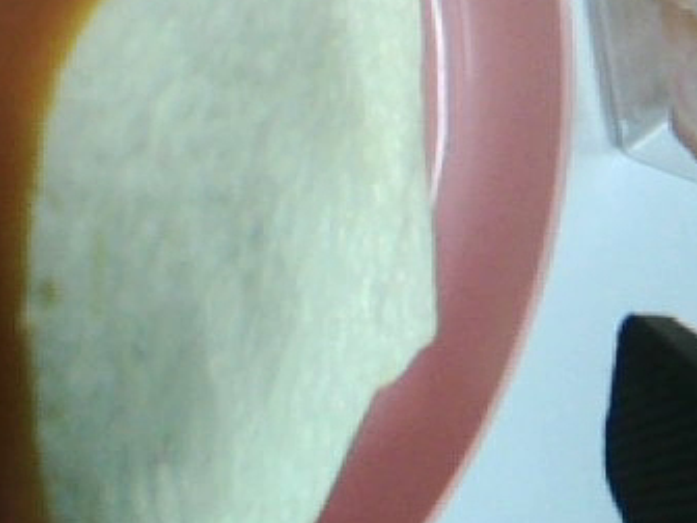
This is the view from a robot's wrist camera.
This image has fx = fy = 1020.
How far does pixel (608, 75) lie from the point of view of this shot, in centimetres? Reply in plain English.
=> The camera is separated from pixel (608, 75) by 28.8 cm.
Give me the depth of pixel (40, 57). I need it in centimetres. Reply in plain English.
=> Seen from the camera, pixel (40, 57) lies at a depth of 8.2 cm.
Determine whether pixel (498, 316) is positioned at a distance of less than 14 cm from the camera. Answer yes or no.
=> no
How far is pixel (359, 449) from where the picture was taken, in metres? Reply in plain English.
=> Pixel (359, 449) has a depth from the camera of 0.232 m.
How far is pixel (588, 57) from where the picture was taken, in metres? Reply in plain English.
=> Seen from the camera, pixel (588, 57) lies at a depth of 0.282 m.
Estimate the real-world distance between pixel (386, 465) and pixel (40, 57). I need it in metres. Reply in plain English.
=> Pixel (386, 465) and pixel (40, 57) are 0.165 m apart.
